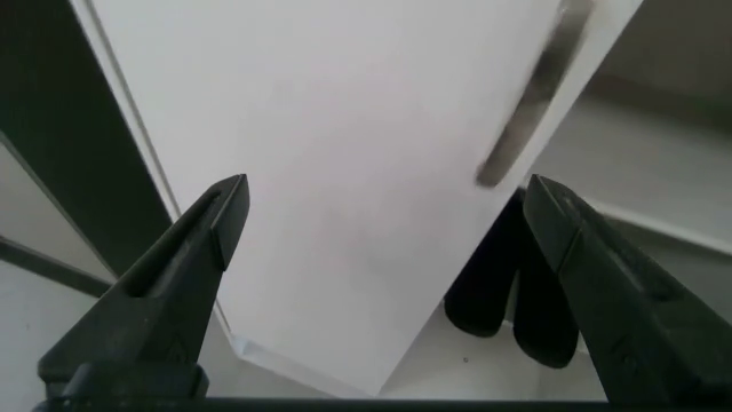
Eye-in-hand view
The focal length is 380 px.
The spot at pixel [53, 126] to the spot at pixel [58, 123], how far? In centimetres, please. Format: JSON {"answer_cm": 0.8}
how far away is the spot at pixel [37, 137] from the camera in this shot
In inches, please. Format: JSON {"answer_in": 14.4}
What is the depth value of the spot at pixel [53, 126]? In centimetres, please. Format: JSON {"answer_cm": 35.5}
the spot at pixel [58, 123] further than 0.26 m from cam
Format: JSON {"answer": true}
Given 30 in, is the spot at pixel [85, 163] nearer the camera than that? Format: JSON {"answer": true}
